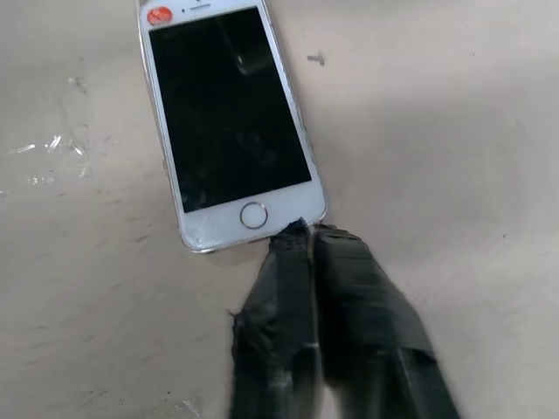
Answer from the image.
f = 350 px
[INFO] depth reading for the point at (273, 221) (cm): 13.4
[INFO] the point at (116, 392) or the point at (134, 99) in front: point at (116, 392)
[INFO] the point at (316, 217) depth value (cm): 13.7
[INFO] lens-to-point at (434, 76) distance (cm): 15.9
